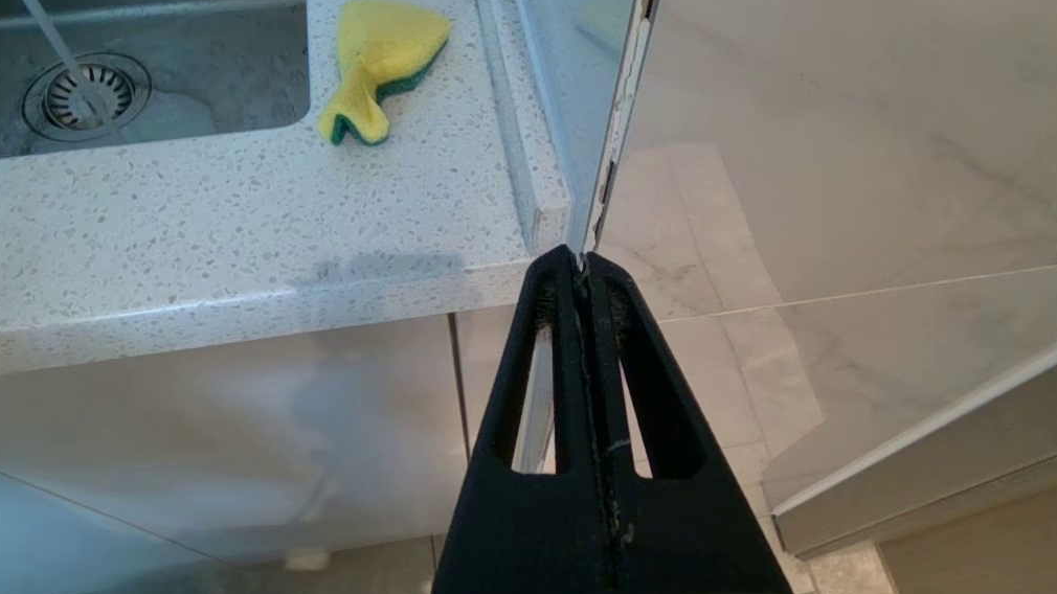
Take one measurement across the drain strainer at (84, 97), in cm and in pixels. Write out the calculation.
Real span ≈ 11.6 cm
Opposite edges: (27, 121), (146, 73)
Apparent span = √((146 − 27)² + (121 − 73)²) = 128 px
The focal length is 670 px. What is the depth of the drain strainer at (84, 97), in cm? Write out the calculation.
Distance from the camera = focal length × real span / apparent span = 670 × 11.6 / 128 = 60.7 cm
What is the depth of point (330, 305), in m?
0.316
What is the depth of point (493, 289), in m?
0.324
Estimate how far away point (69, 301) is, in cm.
30.1
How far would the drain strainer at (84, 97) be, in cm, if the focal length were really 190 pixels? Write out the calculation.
Distance from the camera = focal length × real span / apparent span = 190 × 11.6 / 128 = 17.2 cm
